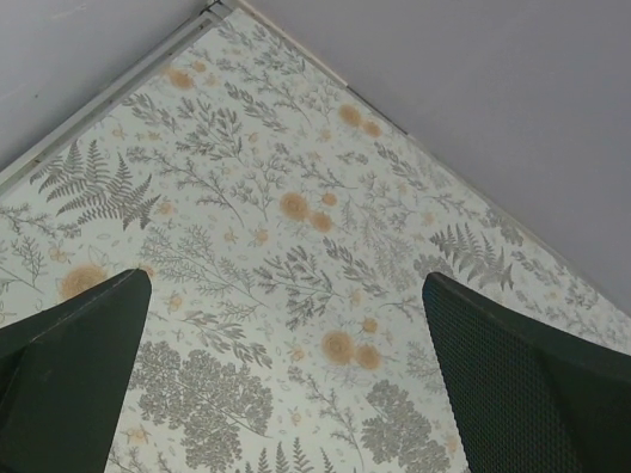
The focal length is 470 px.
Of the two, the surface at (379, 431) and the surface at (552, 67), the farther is the surface at (552, 67).
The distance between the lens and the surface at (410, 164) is 73.0 centimetres.
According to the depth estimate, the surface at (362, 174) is 67.4 centimetres from the camera.
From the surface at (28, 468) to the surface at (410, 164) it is 69.6 centimetres.
